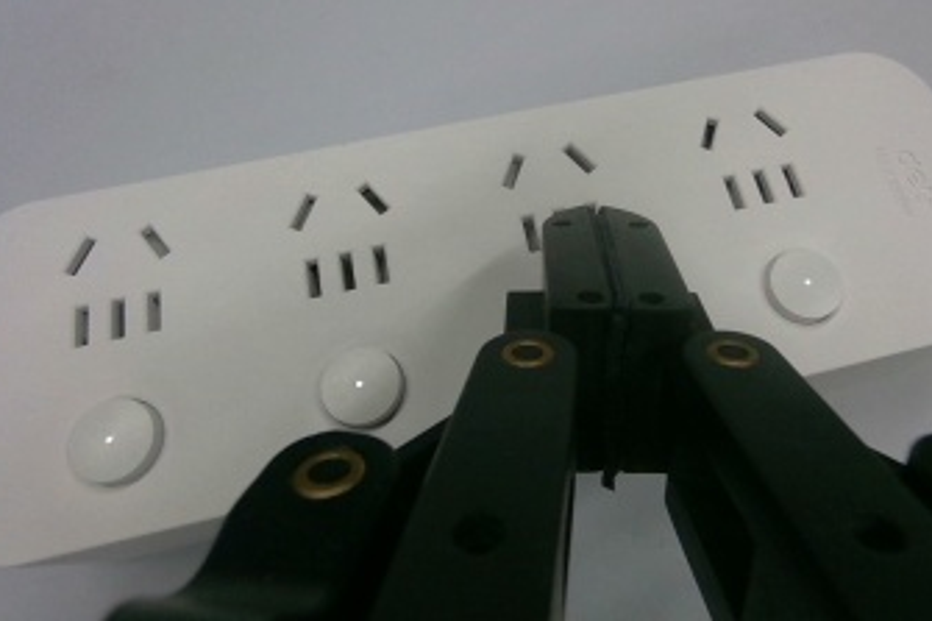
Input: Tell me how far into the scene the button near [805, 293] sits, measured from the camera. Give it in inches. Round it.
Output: 5
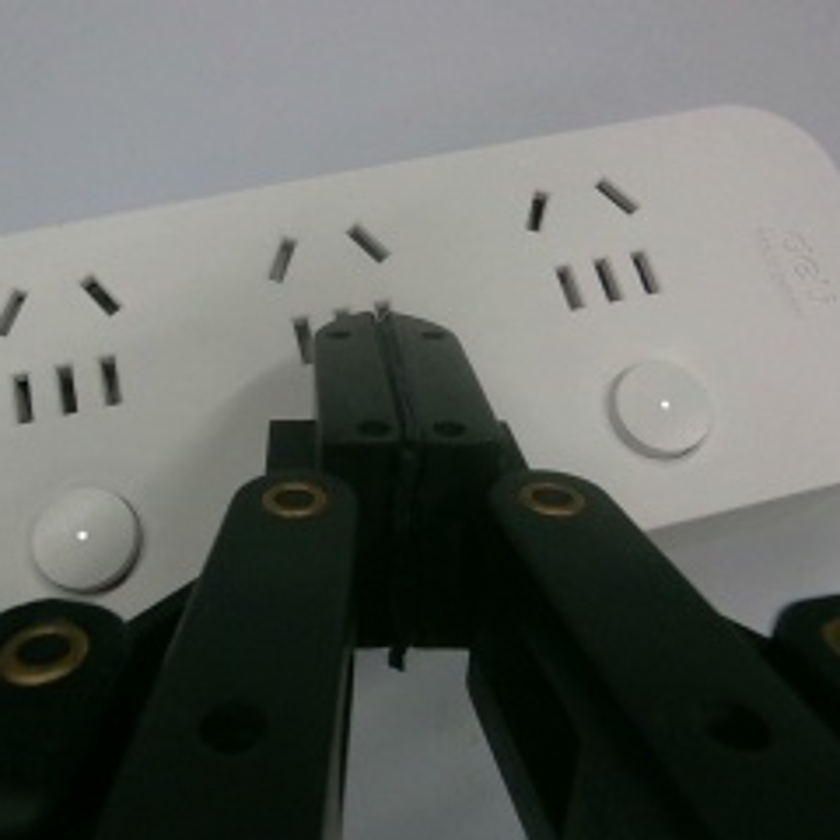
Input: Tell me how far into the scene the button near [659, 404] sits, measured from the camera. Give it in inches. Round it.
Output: 4
